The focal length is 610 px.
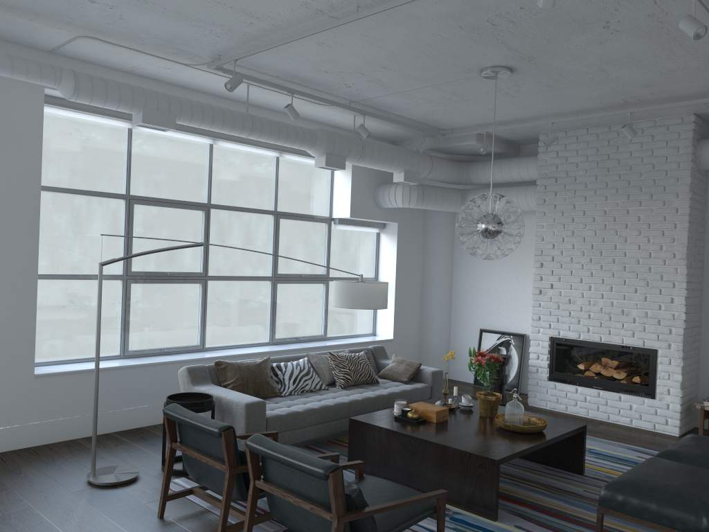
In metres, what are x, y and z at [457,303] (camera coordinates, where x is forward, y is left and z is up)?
(8.68, -1.45, -0.53)

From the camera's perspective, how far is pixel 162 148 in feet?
73.1

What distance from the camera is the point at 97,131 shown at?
20.1 metres

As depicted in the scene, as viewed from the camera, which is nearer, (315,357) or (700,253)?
(315,357)

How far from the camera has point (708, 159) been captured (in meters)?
6.11

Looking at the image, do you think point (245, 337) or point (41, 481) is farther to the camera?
point (245, 337)

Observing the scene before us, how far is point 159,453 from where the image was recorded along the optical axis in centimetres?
498

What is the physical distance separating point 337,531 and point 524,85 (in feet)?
13.5

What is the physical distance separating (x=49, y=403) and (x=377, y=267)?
181 inches

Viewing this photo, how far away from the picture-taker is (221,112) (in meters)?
5.41

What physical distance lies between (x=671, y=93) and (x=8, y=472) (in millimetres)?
6206

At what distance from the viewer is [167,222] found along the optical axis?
881 inches

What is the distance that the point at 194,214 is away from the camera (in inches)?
925

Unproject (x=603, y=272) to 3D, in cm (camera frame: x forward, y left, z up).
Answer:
(668, -271, -7)

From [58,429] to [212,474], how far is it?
7.54 feet

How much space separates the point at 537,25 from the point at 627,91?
73.5 inches

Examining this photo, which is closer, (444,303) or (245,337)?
(444,303)

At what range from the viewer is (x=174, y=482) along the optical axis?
4.34 m

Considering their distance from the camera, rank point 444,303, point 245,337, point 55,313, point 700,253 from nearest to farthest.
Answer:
point 700,253 → point 444,303 → point 55,313 → point 245,337

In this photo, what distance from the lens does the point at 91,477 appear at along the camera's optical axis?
430 cm

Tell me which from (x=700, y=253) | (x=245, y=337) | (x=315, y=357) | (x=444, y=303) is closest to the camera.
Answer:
(x=315, y=357)

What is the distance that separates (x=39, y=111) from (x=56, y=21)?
0.94 metres

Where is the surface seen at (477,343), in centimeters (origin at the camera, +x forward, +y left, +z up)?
(844, -169, -106)
